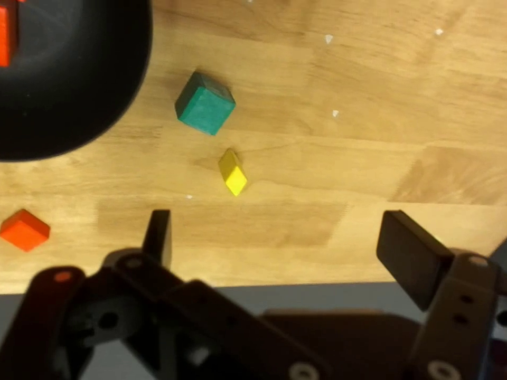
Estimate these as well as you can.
Input: How much jaw opening does the red block at (24, 230) require, in centimeters?
Output: about 4 centimeters
Input: What's the depth of the small yellow block at (233, 171) in this frame, in centimeters?
Output: about 33 centimeters
